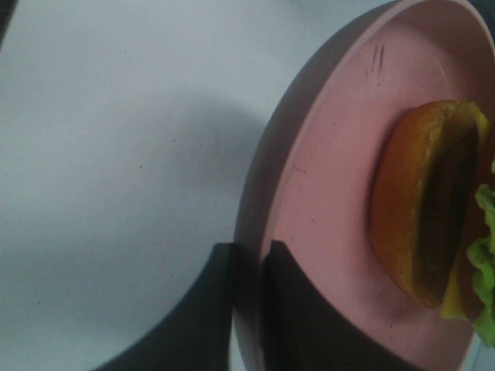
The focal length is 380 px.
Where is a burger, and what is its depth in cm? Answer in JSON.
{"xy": [432, 209], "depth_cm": 15.8}
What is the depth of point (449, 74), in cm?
18.2
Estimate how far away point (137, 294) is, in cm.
31.2
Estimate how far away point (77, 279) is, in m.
0.278
